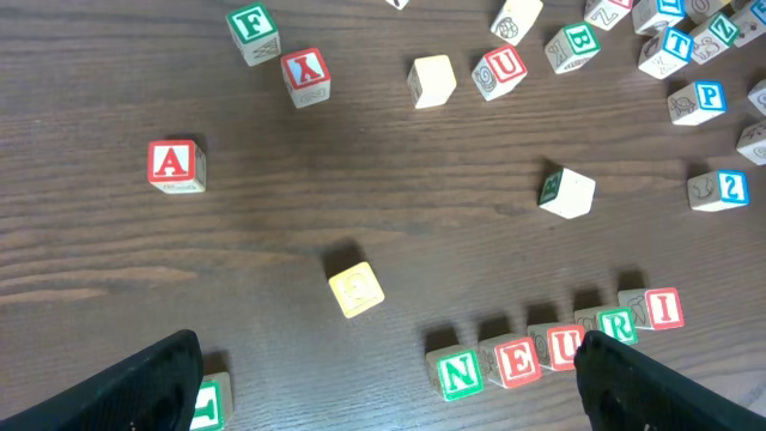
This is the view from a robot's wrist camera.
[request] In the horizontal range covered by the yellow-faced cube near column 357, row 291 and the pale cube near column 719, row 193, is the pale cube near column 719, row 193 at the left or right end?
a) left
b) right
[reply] b)
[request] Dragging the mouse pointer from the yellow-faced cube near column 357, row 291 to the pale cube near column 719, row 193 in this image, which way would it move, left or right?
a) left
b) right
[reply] b)
